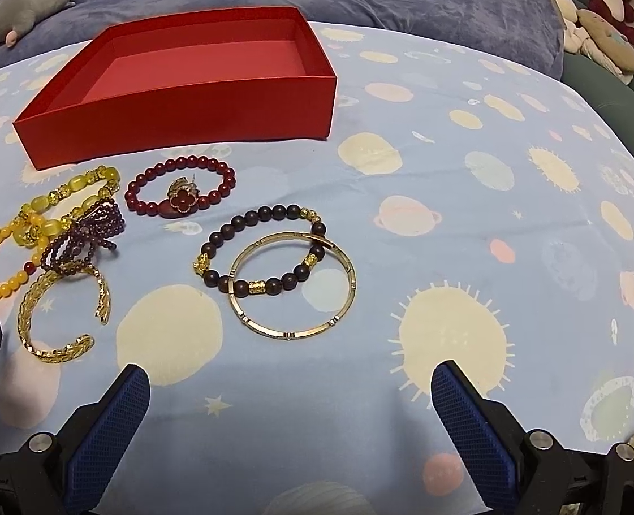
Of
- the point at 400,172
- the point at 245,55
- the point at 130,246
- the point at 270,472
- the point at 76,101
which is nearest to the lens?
the point at 270,472

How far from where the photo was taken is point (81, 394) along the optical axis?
124 millimetres

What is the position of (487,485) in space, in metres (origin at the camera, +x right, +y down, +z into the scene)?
(0.045, 0.057, 0.067)

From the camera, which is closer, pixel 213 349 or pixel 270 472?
pixel 270 472

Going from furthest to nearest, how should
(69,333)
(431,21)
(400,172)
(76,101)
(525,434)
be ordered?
1. (431,21)
2. (76,101)
3. (400,172)
4. (69,333)
5. (525,434)

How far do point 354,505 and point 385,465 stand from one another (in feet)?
0.069

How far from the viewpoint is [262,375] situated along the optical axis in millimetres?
143

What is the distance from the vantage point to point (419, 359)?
0.505ft

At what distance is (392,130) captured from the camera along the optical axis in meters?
0.268

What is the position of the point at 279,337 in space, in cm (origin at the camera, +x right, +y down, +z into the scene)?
(-1.6, 3.6, 15.4)

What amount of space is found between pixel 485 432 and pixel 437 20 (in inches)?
42.45

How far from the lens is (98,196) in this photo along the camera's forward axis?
0.626ft

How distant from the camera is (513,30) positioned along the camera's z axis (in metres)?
0.847

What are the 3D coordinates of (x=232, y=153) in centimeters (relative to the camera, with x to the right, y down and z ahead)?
(-5.8, -7.3, 23.2)

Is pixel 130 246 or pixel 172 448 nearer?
pixel 172 448

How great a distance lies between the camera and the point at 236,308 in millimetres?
157

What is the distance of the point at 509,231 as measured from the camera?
0.698 feet

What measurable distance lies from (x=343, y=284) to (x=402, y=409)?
0.068m

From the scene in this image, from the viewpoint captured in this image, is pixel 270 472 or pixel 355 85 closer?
pixel 270 472

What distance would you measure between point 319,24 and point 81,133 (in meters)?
0.411

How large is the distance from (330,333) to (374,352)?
2.2 centimetres

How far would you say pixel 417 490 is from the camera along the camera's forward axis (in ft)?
0.384

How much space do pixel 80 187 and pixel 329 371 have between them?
20.5 centimetres
